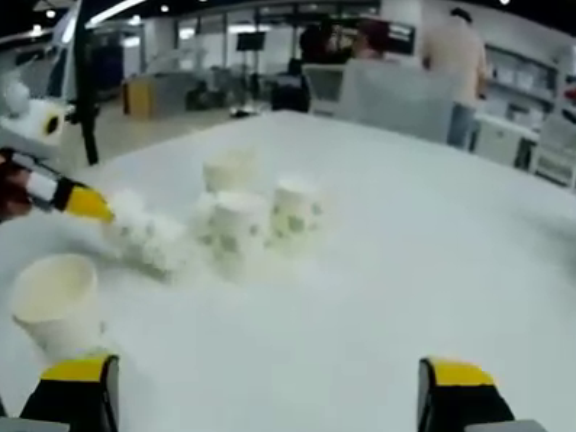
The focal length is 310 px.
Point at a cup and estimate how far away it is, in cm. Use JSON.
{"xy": [241, 213], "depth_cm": 28.9}
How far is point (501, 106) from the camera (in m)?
3.203
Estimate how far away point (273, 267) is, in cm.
34.4
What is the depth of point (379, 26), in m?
2.335
